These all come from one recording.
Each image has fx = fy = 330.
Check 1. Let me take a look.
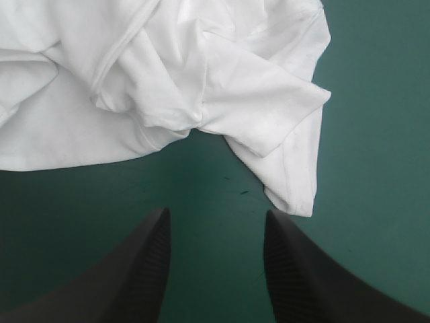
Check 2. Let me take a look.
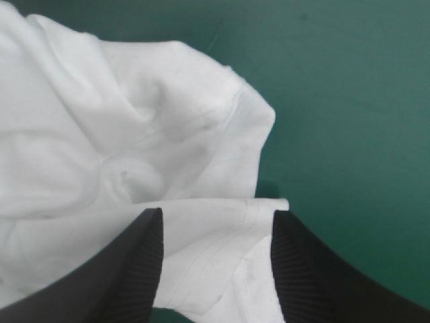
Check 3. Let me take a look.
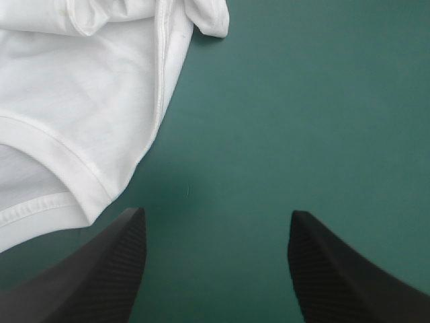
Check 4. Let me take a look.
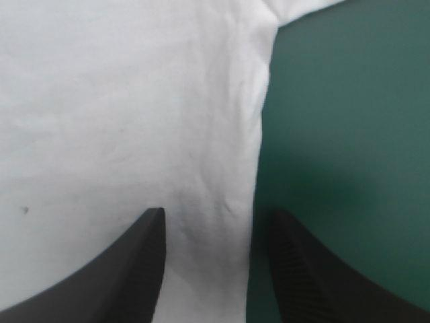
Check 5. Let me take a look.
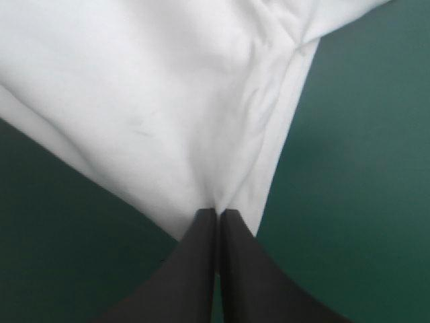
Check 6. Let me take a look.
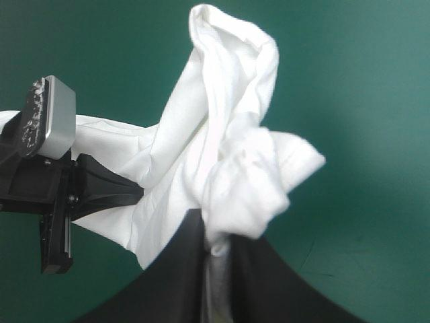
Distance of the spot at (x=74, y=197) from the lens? 27.7 cm
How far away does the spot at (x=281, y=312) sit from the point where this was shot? 6.2 cm
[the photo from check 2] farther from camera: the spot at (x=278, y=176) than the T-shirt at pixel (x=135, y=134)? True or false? true
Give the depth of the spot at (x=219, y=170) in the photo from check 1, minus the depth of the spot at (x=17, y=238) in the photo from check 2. 14.0 cm
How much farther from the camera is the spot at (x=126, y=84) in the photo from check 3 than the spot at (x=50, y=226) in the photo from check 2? 12.9 cm
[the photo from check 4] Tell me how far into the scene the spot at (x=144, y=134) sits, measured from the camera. 11.5 cm
